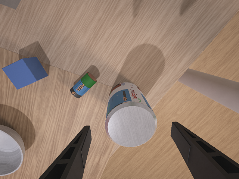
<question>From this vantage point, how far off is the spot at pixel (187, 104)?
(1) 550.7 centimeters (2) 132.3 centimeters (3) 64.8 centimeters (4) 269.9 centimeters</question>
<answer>2</answer>
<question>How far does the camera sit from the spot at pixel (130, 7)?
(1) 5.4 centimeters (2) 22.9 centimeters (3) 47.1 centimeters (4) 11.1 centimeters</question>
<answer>2</answer>
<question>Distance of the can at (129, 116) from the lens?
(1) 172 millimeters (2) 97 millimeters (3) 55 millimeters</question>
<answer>1</answer>
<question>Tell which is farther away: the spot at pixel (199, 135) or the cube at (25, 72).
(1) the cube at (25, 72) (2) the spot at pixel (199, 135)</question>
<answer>2</answer>
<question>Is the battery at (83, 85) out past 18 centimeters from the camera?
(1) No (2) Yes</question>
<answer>2</answer>
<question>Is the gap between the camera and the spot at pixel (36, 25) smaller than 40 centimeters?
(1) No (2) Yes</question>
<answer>2</answer>
